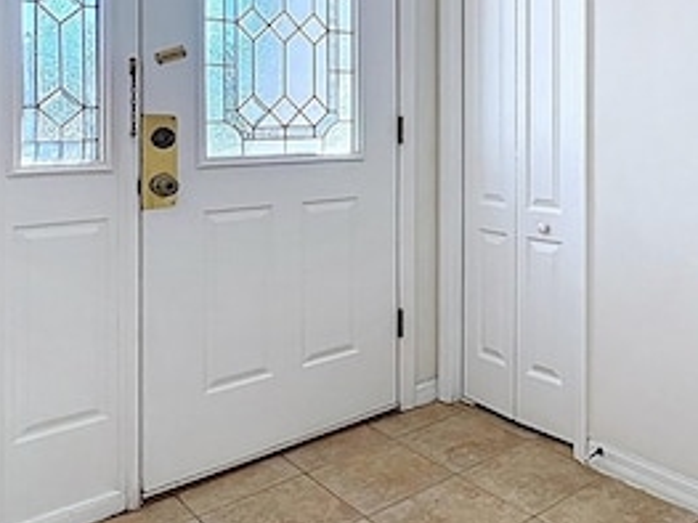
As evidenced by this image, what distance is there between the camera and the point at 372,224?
2761 millimetres

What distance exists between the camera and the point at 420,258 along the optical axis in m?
2.92

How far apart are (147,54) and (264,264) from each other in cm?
76

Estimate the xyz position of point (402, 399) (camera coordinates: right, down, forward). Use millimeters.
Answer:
(225, 497, 2944)

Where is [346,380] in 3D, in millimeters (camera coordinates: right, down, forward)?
(17, 400, 2800)

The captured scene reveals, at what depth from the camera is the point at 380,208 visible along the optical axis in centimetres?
277

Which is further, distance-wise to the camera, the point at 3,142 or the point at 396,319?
the point at 396,319

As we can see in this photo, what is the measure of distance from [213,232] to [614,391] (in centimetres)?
134

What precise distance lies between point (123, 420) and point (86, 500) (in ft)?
0.69

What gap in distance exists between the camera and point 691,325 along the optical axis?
204 centimetres

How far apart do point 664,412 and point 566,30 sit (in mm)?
1227

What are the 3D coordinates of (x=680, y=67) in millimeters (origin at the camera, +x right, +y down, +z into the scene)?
(944, -543, 1915)

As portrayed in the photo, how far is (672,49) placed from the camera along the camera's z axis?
1928 millimetres

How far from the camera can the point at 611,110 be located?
2.15 metres

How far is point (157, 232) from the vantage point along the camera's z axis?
232 centimetres

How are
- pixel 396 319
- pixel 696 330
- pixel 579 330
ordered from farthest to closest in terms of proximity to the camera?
1. pixel 396 319
2. pixel 579 330
3. pixel 696 330

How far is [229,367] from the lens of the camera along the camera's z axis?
2.54 m

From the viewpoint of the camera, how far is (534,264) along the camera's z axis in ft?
8.46

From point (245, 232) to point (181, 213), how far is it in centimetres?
23

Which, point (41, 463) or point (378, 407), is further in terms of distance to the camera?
point (378, 407)

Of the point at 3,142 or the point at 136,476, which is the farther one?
the point at 136,476

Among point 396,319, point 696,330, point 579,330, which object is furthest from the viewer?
point 396,319

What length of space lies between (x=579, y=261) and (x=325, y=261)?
88 centimetres
